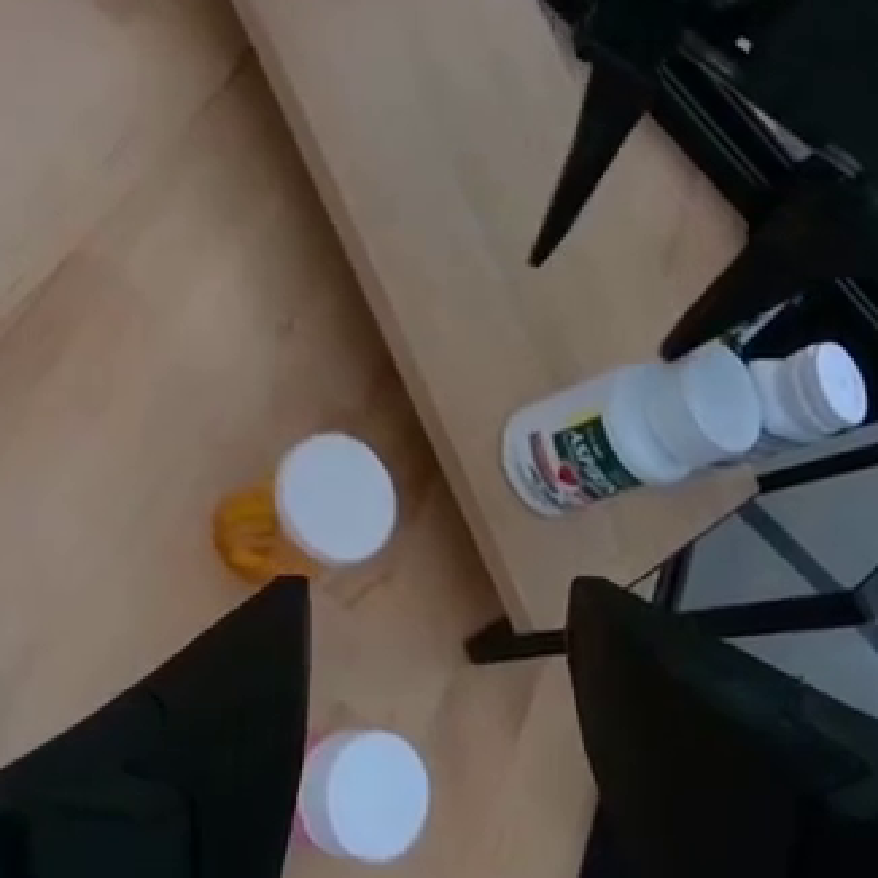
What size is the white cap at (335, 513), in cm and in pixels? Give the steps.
Physical size ≈ 4.5 cm
Edges: (335, 434), (335, 564)
Apparent size = 564 - 434 = 130 px
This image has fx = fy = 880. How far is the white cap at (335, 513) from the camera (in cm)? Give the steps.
Depth = focal length * physical size / apparent size = 880 * 4.5 / 130 = 30.5 cm
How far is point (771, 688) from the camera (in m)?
0.074
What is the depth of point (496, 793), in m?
0.387
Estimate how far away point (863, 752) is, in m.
0.063
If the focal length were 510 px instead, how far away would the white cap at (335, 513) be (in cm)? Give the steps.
Depth = focal length * physical size / apparent size = 510 * 4.5 / 130 = 17.7 cm
